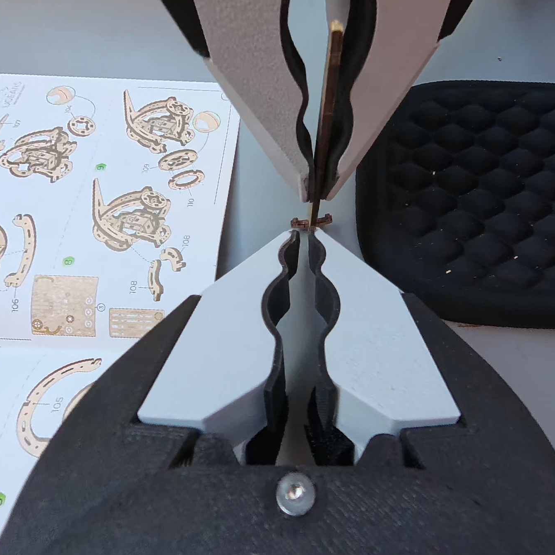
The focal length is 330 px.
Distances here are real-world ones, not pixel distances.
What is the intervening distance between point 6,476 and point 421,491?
0.150m

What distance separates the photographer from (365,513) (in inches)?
1.92

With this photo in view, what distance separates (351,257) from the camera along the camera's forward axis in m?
0.110

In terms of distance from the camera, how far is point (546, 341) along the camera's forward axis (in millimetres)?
142

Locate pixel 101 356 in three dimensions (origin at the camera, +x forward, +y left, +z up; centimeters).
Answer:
(15.4, 7.4, -3.3)

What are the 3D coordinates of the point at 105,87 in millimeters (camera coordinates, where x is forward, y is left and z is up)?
(193, 95, 108)

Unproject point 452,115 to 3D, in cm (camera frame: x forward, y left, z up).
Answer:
(15.5, -8.9, 8.1)

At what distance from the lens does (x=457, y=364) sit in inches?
2.84

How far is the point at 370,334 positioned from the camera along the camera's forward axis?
0.267 ft

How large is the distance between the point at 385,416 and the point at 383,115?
82mm

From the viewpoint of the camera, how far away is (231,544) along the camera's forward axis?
0.048m

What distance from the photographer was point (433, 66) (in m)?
0.183

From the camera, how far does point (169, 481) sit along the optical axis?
0.181ft

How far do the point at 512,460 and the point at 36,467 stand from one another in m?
0.082

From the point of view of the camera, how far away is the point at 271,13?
73 mm
